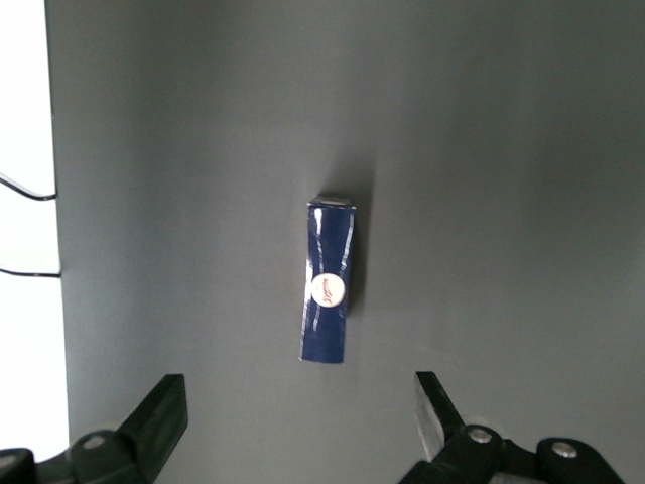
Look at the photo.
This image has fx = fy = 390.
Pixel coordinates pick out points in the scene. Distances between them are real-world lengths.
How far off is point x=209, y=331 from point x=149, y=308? about 7.9 centimeters
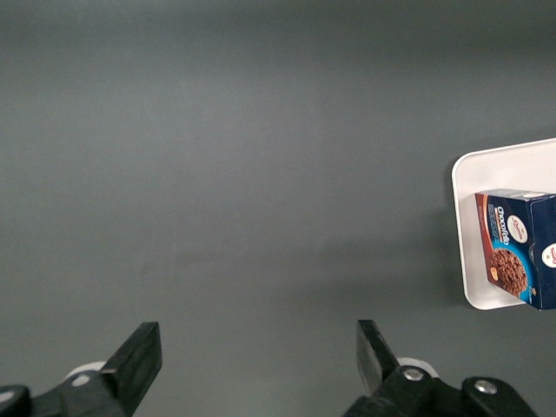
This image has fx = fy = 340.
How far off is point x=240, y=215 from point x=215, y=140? about 12.7 centimeters
